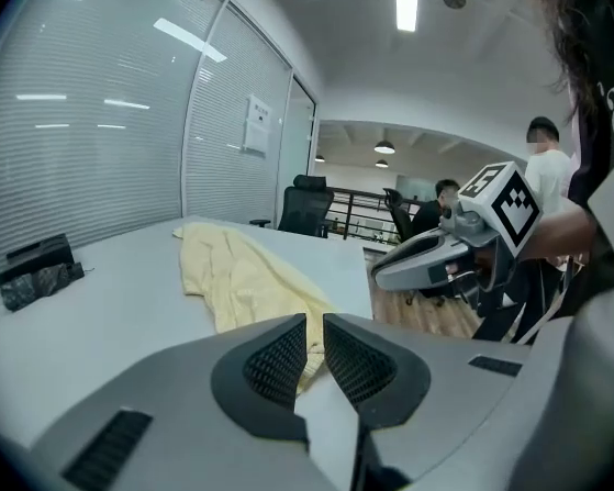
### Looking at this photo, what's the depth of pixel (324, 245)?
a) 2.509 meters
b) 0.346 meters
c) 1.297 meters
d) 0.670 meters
d) 0.670 meters

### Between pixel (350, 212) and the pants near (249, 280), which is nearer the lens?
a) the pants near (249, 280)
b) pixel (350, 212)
a) the pants near (249, 280)

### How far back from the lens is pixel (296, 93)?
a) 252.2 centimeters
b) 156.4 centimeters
b) 156.4 centimeters

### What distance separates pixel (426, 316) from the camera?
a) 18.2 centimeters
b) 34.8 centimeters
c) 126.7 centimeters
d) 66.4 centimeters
c) 126.7 centimeters

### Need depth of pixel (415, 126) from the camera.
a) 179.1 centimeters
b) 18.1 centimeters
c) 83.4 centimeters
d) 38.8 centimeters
a) 179.1 centimeters

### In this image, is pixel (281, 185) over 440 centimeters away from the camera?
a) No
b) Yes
a) No

